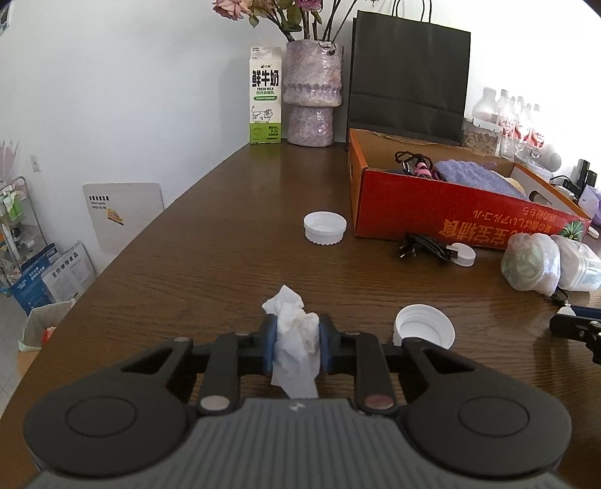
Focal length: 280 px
1. If I'm looking through this camera, how far away is pixel (294, 215)?
(1) 19.6 inches
(2) 12.4 inches
(3) 30.9 inches
(4) 7.9 inches
2
2. Is it the case that pixel (325, 172) lies farther from the camera than pixel (188, 58)?
(1) Yes
(2) No
2
3. Between pixel (319, 144) and pixel (169, 316), how far is it?
(1) 33.7 inches
(2) 20.3 inches
(3) 12.2 inches
2
4. Which is more close to camera, pixel (319, 144) or pixel (169, 316)?
(1) pixel (319, 144)
(2) pixel (169, 316)
2
5. How far off is pixel (70, 242) from whoever took this picture?
(1) 82.2 inches
(2) 42.2 inches
2
6. From this vantage point, how far off is pixel (459, 316)?
(1) 14.0 inches
(2) 7.4 inches
2
7. If you stretched a string from pixel (188, 58) straight to pixel (325, 172), how long would it be?
(1) 140.0 inches
(2) 40.4 inches
(3) 21.7 inches
(4) 75.2 inches
3
